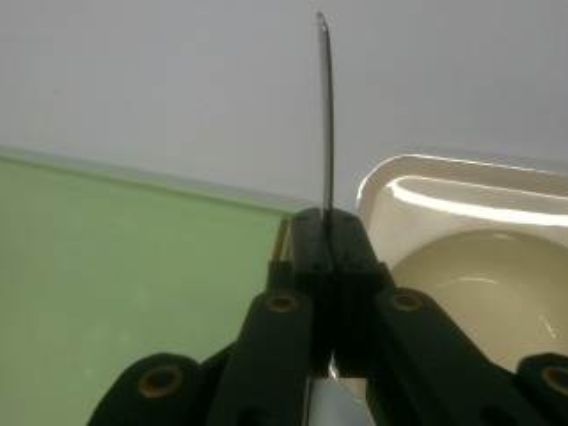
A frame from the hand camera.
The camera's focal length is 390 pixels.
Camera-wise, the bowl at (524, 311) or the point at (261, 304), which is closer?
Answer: the point at (261, 304)
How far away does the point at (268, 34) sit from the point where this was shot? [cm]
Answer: around 29.2 cm
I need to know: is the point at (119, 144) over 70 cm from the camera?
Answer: no
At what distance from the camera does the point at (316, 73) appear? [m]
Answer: around 0.276 m
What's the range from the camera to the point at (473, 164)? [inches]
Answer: around 9.2 in
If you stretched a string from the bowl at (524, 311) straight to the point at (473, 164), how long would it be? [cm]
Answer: around 9.0 cm
